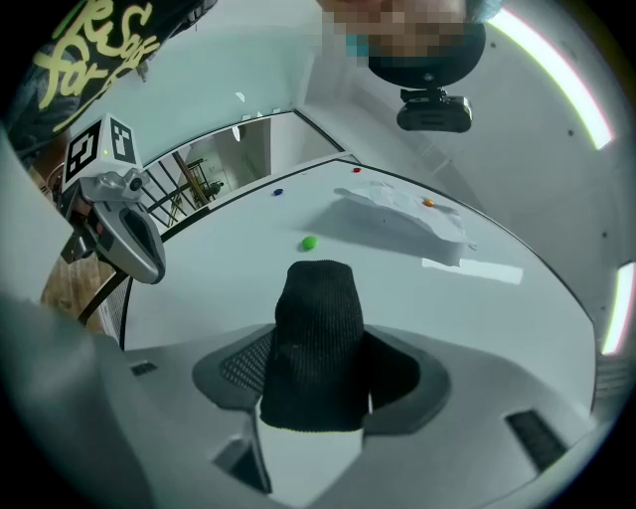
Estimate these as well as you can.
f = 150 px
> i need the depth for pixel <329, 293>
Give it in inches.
4.0 inches.
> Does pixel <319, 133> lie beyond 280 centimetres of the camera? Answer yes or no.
No.
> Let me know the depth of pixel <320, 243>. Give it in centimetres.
27.8 centimetres.
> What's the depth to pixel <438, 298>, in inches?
7.1 inches.
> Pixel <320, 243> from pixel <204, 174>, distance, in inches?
195.6 inches.
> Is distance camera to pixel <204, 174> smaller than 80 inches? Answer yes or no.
No.
